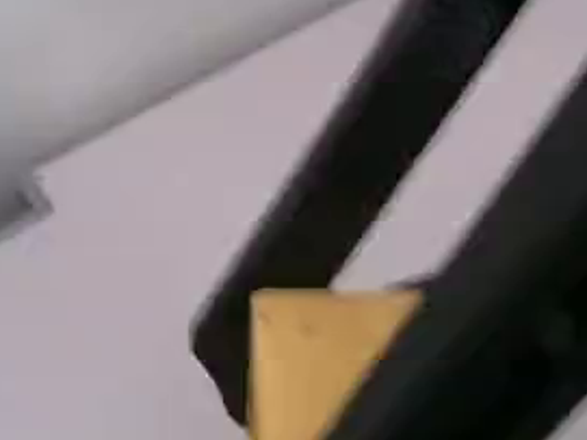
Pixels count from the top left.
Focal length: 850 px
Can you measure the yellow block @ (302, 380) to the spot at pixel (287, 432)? 0.7 cm.
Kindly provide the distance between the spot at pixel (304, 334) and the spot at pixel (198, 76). 41.8 cm.
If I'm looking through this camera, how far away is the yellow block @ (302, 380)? 8.0 cm.
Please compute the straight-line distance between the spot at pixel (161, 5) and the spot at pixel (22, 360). 19.5 cm.
